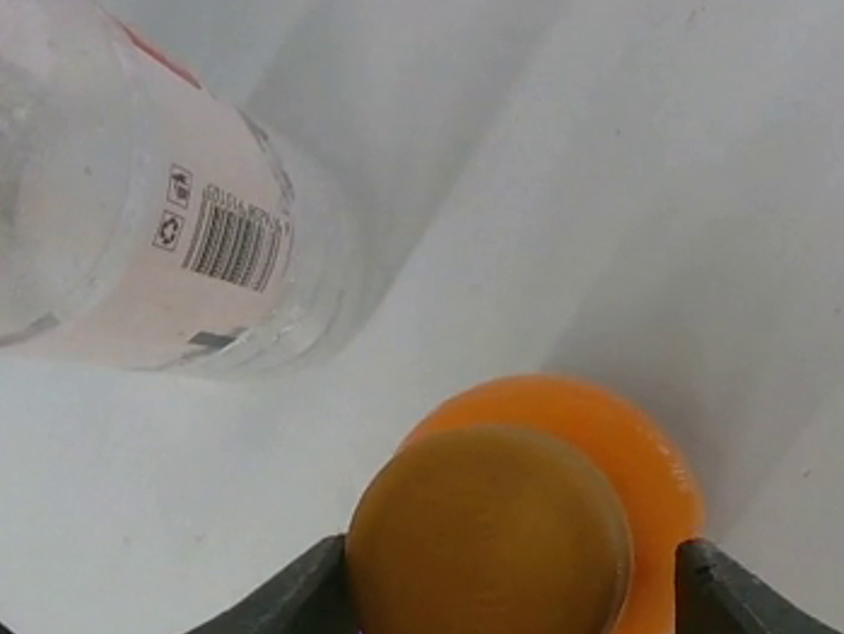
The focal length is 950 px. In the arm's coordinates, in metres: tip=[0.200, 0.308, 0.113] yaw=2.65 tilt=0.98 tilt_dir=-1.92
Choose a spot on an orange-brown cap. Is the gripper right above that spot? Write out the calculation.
Orange-brown cap: pixel (488, 546)
Spot straight below the gripper: (514, 561)
Error right in the picture ≈ -0.001 m
Error up in the picture ≈ 0.003 m
Picture right, in the arm's axes = (cos(yaw), sin(yaw)) = (cos(2.65), sin(2.65)) = (-0.882, 0.472)
Picture up, in the arm's axes = (-sin(yaw), cos(yaw)) = (-0.472, -0.882)
Move = error right × picture right + error up × picture up = -0.001 × (-0.882, 0.472) + 0.003 × (-0.472, -0.882) = (-0.001, -0.003) m
Target = tip + move = (0.200, 0.308) + (-0.001, -0.003) = (0.199, 0.305) m
Distance to move = √((-0.001)² + (-0.003)²) = 0.003 m
Lined up (within 0.02 m)? 0.003 < 0.02, so yes
